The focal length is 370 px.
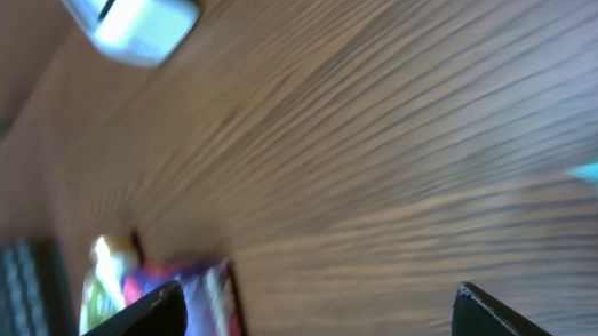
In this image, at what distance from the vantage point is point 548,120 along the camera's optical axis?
7.04 inches

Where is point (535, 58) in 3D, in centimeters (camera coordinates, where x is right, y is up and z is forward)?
(11.9, 5.5, 17.9)

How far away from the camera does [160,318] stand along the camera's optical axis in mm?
83

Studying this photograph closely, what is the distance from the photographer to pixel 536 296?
19.0 centimetres

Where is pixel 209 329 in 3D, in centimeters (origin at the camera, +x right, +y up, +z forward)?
(-7.7, -14.0, 32.4)

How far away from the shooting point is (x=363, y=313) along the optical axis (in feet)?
0.87

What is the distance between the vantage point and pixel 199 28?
354 millimetres

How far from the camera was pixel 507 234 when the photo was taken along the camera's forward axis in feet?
0.65

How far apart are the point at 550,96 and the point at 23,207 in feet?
3.14

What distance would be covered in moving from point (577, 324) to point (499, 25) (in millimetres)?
158

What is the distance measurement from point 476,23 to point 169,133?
1.038ft

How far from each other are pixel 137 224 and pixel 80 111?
0.697 ft

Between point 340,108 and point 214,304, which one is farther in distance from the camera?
point 214,304

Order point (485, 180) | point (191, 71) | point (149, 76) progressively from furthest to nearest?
point (149, 76), point (191, 71), point (485, 180)

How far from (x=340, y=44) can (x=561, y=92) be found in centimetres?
13.7

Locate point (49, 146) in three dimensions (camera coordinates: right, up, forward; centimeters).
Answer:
(-43.5, 3.7, 66.4)

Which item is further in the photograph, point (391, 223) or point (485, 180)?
point (391, 223)

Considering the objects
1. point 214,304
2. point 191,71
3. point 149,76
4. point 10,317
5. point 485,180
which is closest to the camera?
point 485,180

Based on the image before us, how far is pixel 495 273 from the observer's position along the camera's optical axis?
0.20 meters

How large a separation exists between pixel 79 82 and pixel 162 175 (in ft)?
0.81

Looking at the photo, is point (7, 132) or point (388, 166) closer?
point (388, 166)

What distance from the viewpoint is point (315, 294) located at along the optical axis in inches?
11.51

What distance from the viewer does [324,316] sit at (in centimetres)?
28.8
